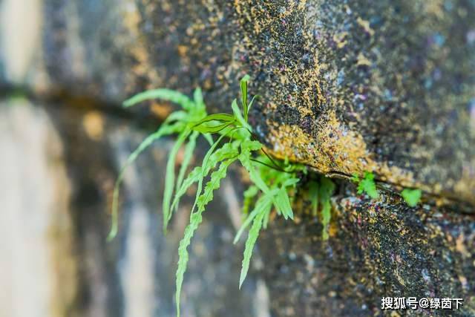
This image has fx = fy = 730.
Operator: How far off is the small plant sprout located at [322, 201] from whoever took this picture?
Robot: 469 mm
